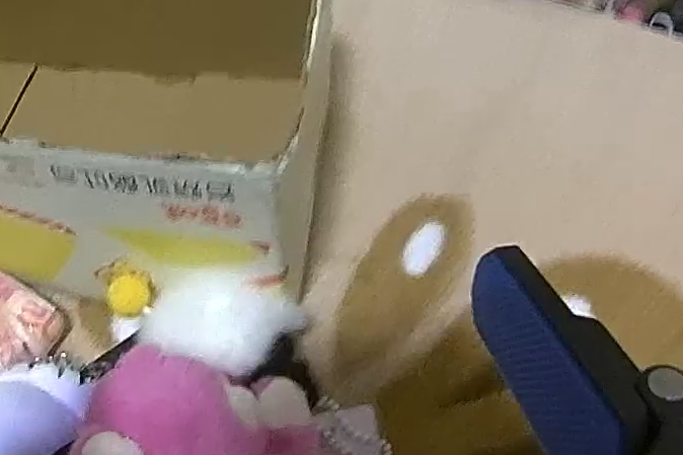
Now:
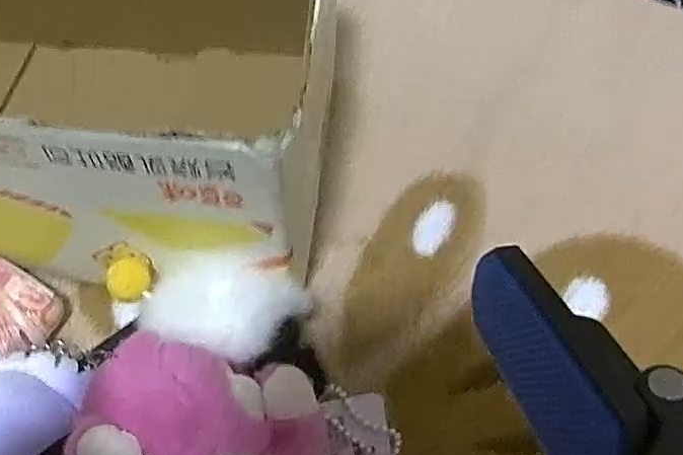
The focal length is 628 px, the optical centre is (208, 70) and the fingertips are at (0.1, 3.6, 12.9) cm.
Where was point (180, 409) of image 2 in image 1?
[180, 416]
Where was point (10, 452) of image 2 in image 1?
out of view
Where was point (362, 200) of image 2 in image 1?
[355, 219]
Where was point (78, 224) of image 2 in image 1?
[81, 241]
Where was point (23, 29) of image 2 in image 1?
[25, 51]
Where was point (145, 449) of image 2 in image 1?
out of view
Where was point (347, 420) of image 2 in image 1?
[338, 431]
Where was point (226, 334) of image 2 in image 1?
[225, 349]
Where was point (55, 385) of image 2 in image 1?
[58, 396]
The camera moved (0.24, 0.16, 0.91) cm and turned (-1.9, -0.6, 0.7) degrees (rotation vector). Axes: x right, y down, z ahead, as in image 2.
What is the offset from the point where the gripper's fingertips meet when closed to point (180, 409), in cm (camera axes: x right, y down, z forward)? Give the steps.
In image 1: (180, 416)
Lens distortion: too large to triangulate
Depth ≈ 14.5 cm
Right of the camera ≈ -0.7 cm
Down from the camera ≈ 8.8 cm
From the fingertips = (right, down, depth) - fingertips = (-0.7, 8.8, 14.5) - (0.1, 3.6, 12.9) = (-0.8, 5.2, 1.6) cm
Would the fingertips close on that exact spot? no
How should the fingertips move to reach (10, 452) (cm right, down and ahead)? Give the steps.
In image 1: out of view, so can't triangulate
Depth ≈ 15.5 cm
Right of the camera ≈ -5.9 cm
Down from the camera ≈ 11.4 cm
From the fingertips = (right, down, depth) - fingertips = (-5.9, 11.4, 15.5) - (0.1, 3.6, 12.9) = (-6.0, 7.8, 2.6) cm
Would the fingertips close on that exact spot? no
